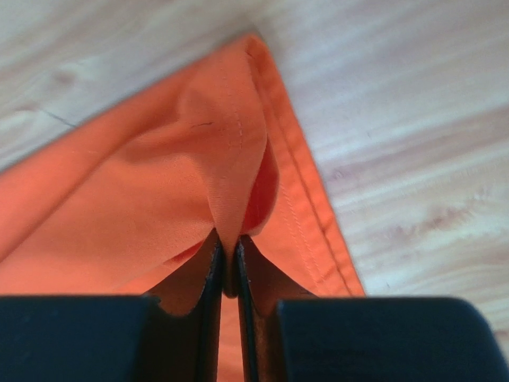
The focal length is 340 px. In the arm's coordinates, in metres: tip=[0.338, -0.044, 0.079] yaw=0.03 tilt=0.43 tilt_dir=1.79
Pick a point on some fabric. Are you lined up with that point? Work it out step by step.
Fabric: at (190, 162)
Where the gripper would land: (240, 176)
Error right in the image ≈ -0.027 m
Error up in the image ≈ 0.011 m
Image right, in the arm's axes = (cos(yaw), sin(yaw)) = (cos(0.03), sin(0.03)) = (1.000, 0.030)
Image up, in the arm's axes = (-sin(yaw), cos(yaw)) = (-0.030, 1.000)
Move = error right × image right + error up × image up = -0.027 × (1.000, 0.030) + 0.011 × (-0.030, 1.000) = (-0.027, 0.010) m
New position = tip + move = (0.338, -0.044) + (-0.027, 0.010) = (0.311, -0.034) m
Distance to move = √((-0.027)² + 0.010²) = 0.029 m
Lined up (within 0.02 m)? 0.029 ≥ 0.02, so no
